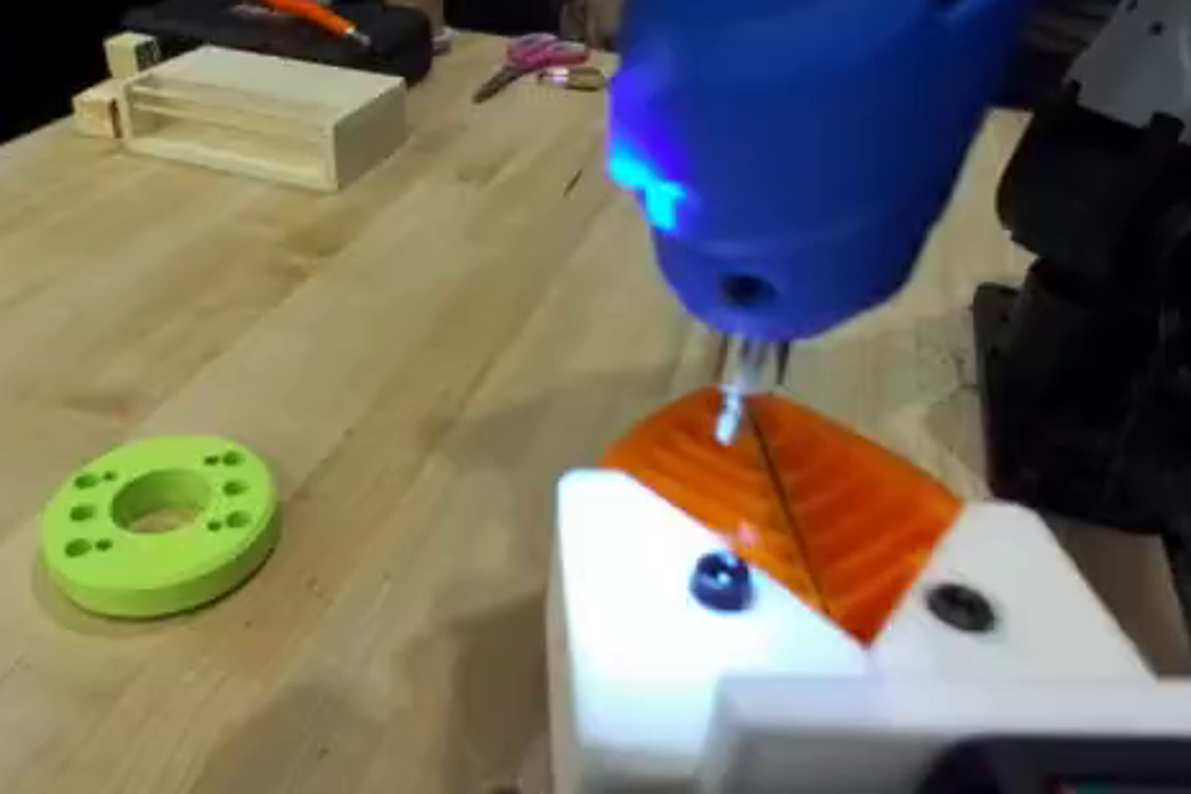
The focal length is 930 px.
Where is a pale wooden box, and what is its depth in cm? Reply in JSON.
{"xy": [280, 119], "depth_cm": 66.5}
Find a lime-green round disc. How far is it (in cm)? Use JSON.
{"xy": [160, 513], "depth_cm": 38.6}
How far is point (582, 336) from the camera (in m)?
0.52
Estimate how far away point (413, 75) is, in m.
0.86
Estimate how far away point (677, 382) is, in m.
0.48
